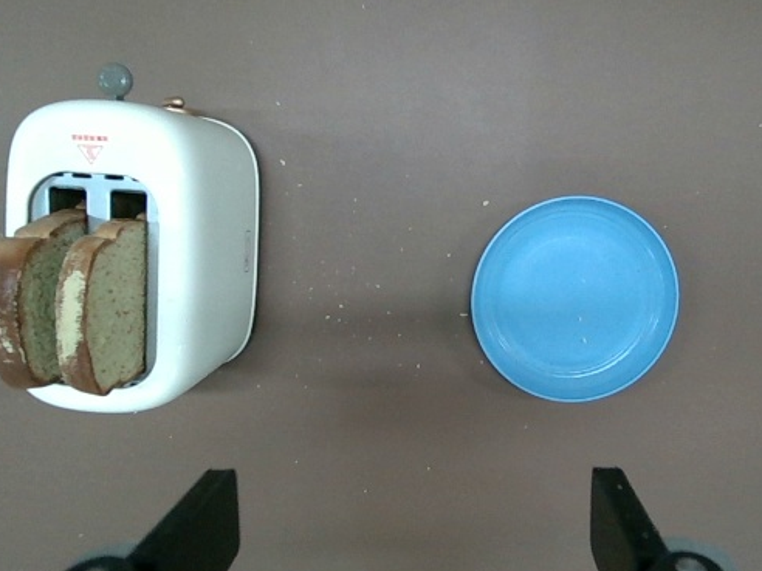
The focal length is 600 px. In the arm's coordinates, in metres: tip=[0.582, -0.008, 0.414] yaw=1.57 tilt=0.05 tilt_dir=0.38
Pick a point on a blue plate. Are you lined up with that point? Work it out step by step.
Blue plate: pixel (575, 302)
Where the gripper would land: (436, 259)
Offset right in the image ~ 0.134 m
Offset up in the image ~ -0.045 m
Image right, in the arm's axes = (cos(yaw), sin(yaw)) = (cos(1.57), sin(1.57)) = (0.001, 1.000)
Image up, in the arm's axes = (-sin(yaw), cos(yaw)) = (-1.000, 0.001)
Move = offset right * image right + offset up * image up = 0.134 * (0.001, 1.000) + (-0.045) * (-1.000, 0.001) = (0.045, 0.134) m
New position = tip + move = (0.582, -0.008) + (0.045, 0.134) = (0.627, 0.126) m
Length of the move = sqrt(0.045**2 + 0.134**2) = 0.141 m
Lined up (within 0.02 m)? 0.141 >= 0.02, so no
